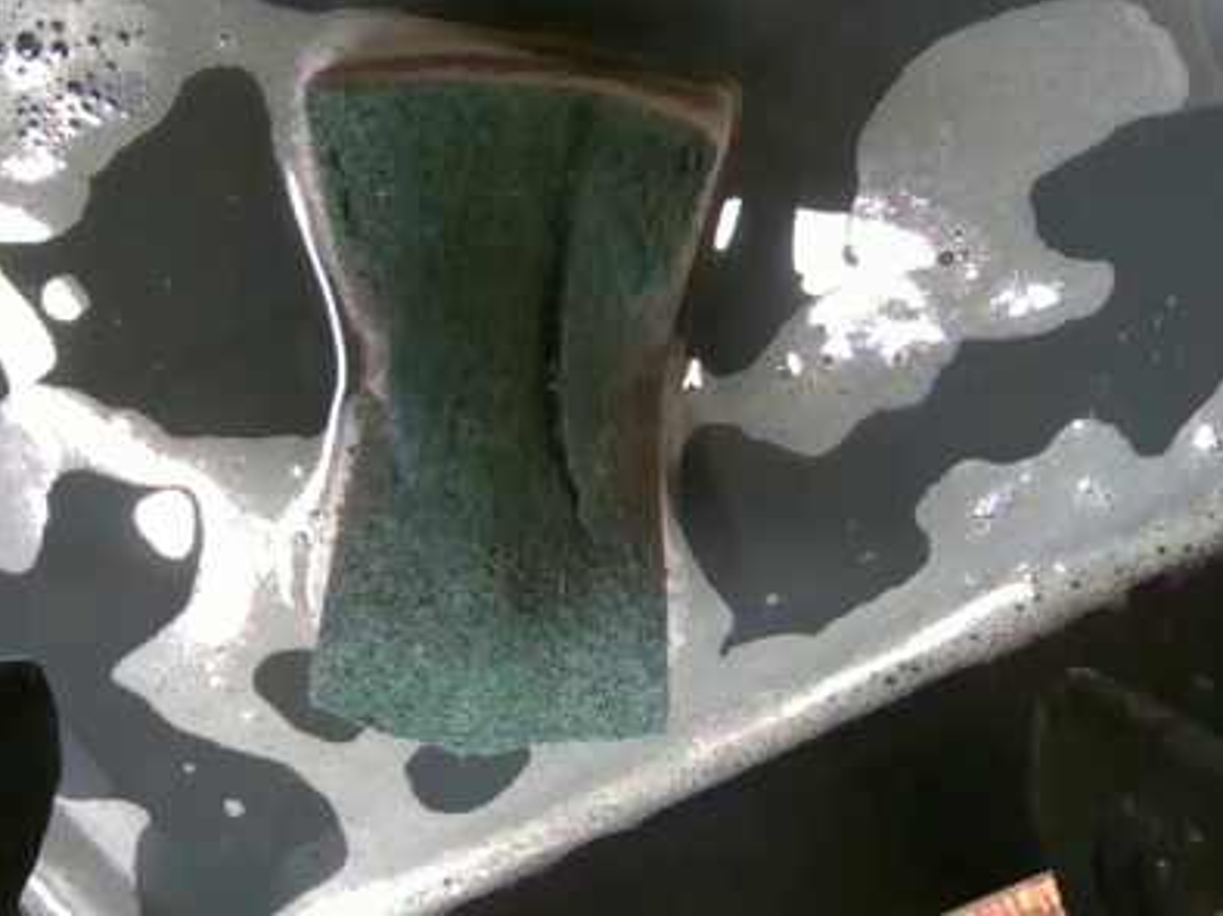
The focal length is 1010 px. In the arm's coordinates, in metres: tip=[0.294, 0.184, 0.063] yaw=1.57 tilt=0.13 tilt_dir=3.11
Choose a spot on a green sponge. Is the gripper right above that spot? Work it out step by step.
Green sponge: pixel (504, 374)
Going straight down, the gripper lands at: (538, 534)
Error right in the picture ≈ -0.005 m
Error up in the picture ≈ 0.021 m
Picture right, in the arm's axes = (cos(yaw), sin(yaw)) = (cos(1.57), sin(1.57)) = (0.001, 1.000)
Picture up, in the arm's axes = (-sin(yaw), cos(yaw)) = (-1.000, 0.001)
Move = error right × picture right + error up × picture up = -0.005 × (0.001, 1.000) + 0.021 × (-1.000, 0.001) = (-0.021, -0.005) m
Target = tip + move = (0.294, 0.184) + (-0.021, -0.005) = (0.273, 0.179) m
Distance to move = √((-0.021)² + (-0.005)²) = 0.022 m
Lined up (within 0.02 m)? 0.022 ≥ 0.02, so no
